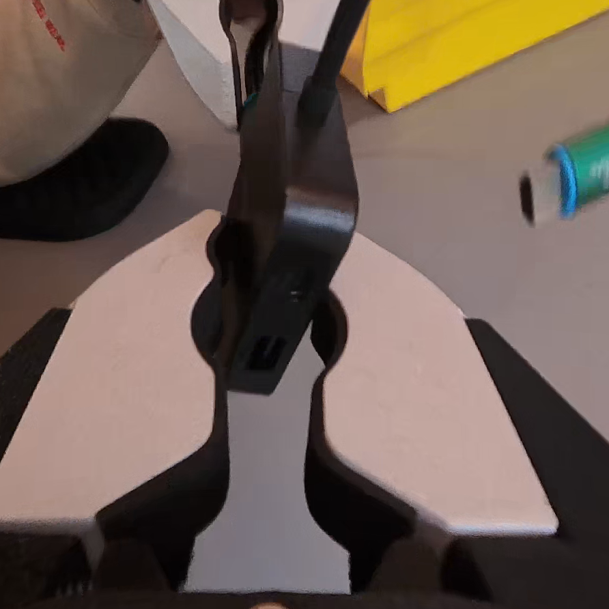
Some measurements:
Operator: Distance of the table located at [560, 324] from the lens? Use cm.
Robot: Roughly 27.1 cm
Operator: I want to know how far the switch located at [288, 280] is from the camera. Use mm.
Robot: Roughly 95 mm
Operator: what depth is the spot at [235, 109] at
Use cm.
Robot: Roughly 16.2 cm
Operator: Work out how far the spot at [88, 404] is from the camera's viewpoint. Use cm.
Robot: Roughly 7.7 cm
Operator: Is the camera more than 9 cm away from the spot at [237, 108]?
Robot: Yes
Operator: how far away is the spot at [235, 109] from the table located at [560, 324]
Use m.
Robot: Roughly 0.192 m
